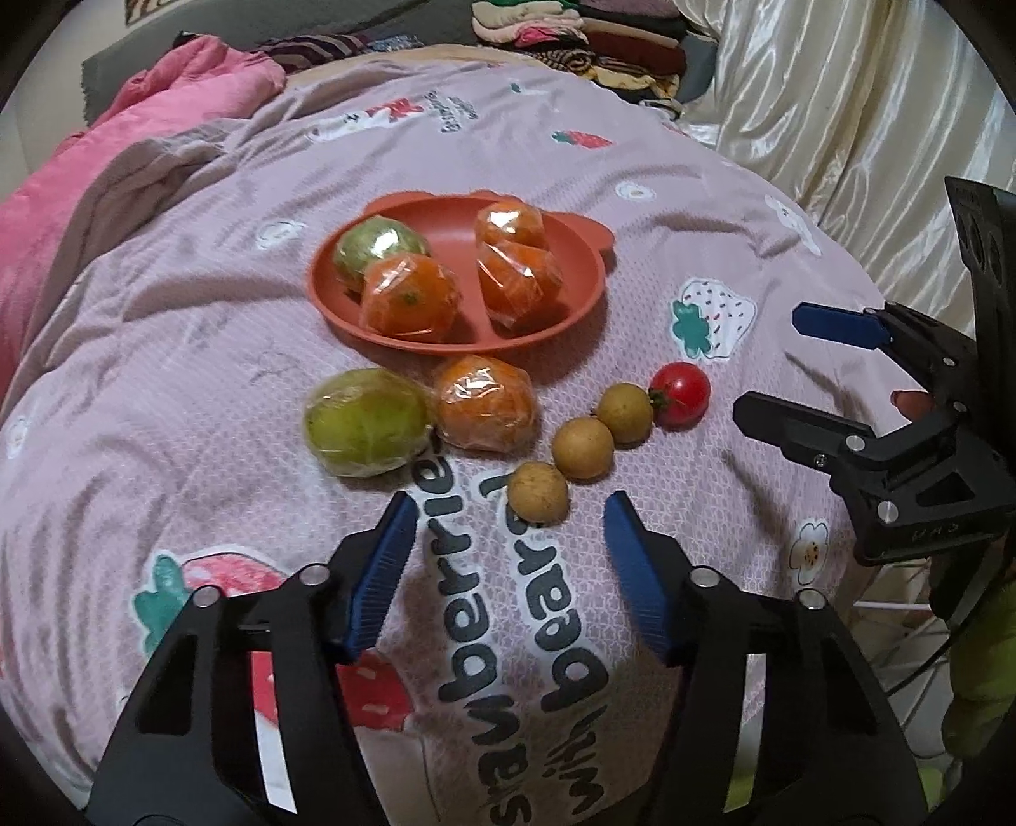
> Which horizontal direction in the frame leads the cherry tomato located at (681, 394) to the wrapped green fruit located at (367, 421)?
left
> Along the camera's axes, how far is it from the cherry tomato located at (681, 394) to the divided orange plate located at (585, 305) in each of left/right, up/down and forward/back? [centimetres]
left: 4.3 centimeters, up: 3.9 centimeters and forward: 0.5 centimeters
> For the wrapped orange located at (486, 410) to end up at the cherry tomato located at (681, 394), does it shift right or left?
right
